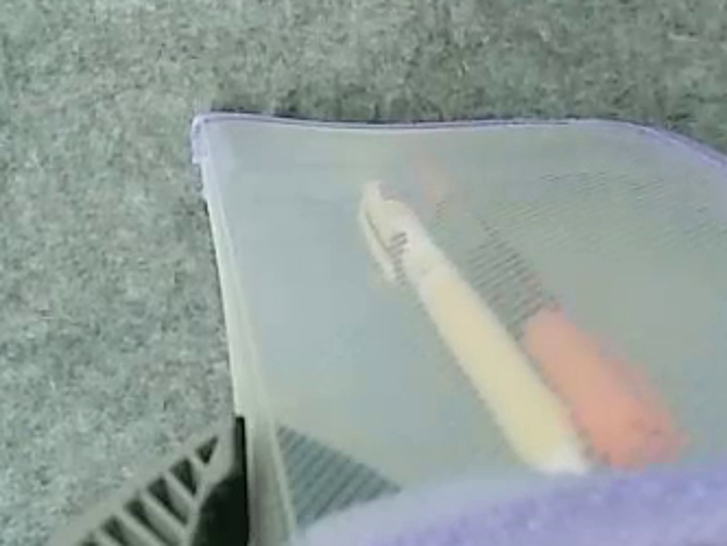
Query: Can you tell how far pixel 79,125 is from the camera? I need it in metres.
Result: 0.278 m.
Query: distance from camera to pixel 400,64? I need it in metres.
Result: 0.289 m.
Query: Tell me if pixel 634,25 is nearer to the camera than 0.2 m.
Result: No.
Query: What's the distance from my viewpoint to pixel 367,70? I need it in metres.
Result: 0.288 m.
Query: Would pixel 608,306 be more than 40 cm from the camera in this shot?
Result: No.
